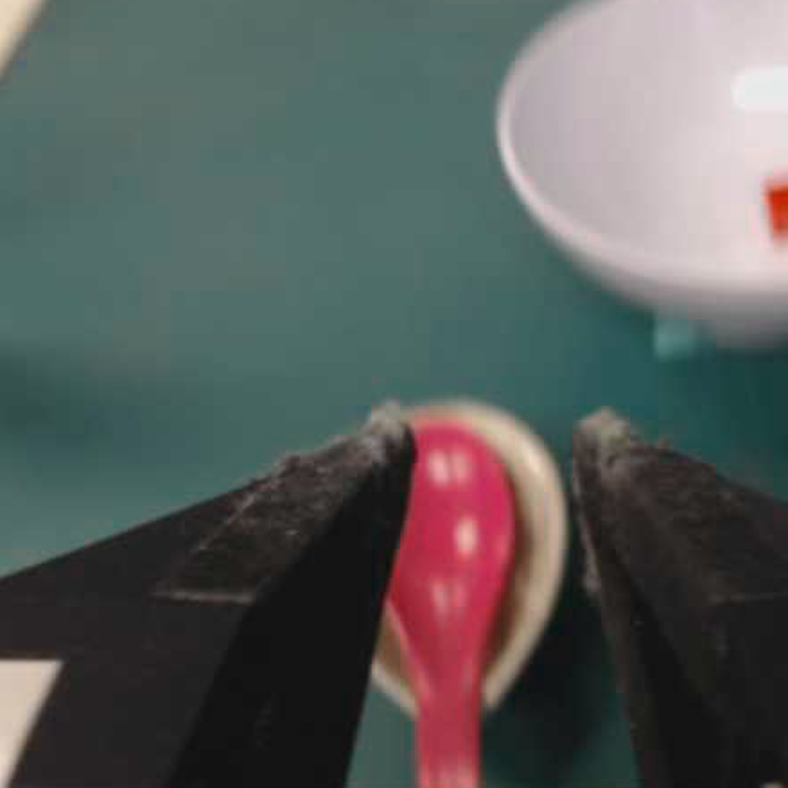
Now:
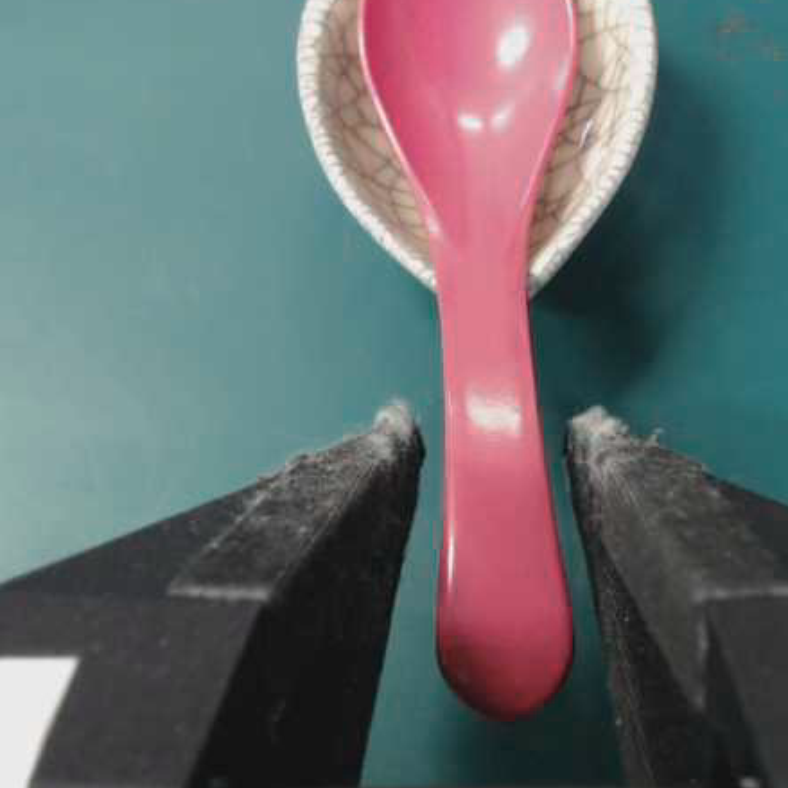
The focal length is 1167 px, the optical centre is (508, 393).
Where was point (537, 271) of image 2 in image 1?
[488, 694]
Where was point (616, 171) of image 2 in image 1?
[541, 612]
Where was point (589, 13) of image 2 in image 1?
[522, 483]
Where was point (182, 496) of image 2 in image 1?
out of view
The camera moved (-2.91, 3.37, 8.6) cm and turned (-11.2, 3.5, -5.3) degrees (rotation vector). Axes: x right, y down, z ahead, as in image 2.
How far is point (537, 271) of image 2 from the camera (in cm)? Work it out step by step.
Match in image 1: (488, 694)
Lens distortion: small
Without the rotation = (488, 694) rotated by (11.2, -3.5, 5.3) degrees = (401, 454)
Shift in y = 454 - 271 = 183 px
Pixels from centre = 454 - 393 = 61 px
Depth = (focal length * move down - pixels from centre * move ahead) / shift = (1167 * 3.37 - 61 * 8.6) / 183 = (3932.79 - 524.6) / 183 = 3408.19 / 183 = 18.6 cm
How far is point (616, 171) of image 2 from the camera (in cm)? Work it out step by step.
Match in image 1: (541, 612)
Lens distortion: small
Without the rotation = (541, 612) rotated by (11.2, -3.5, 5.3) degrees = (460, 380)
Shift in y = 380 - 171 = 209 px
Pixels from centre = 380 - 393 = -13 px
Depth = (focal length * move down - pixels from centre * move ahead) / shift = (1167 * 3.37 - (-13) * 8.6) / 209 = (3932.79 - (-111.8)) / 209 = 4044.59 / 209 = 19.4 cm
